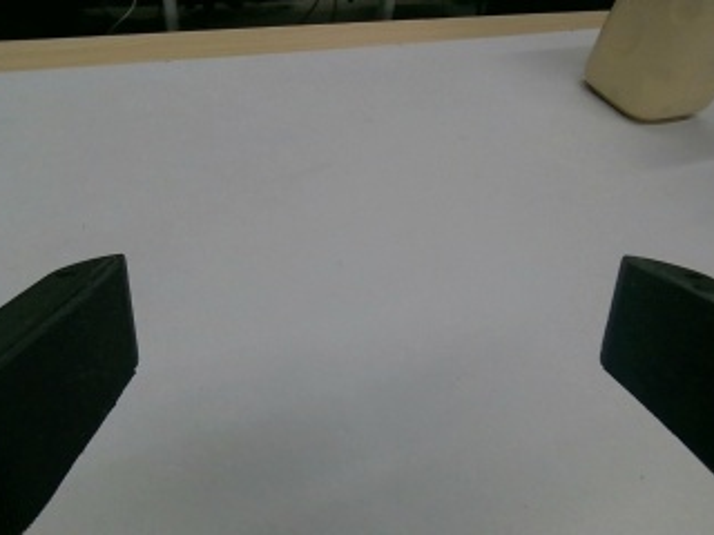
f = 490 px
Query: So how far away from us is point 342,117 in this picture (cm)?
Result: About 34 cm.
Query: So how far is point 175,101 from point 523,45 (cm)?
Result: About 33 cm.
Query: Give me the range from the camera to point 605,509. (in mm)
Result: About 183 mm.
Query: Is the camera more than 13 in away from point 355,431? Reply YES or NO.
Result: NO.
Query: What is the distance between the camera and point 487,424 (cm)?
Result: About 20 cm.
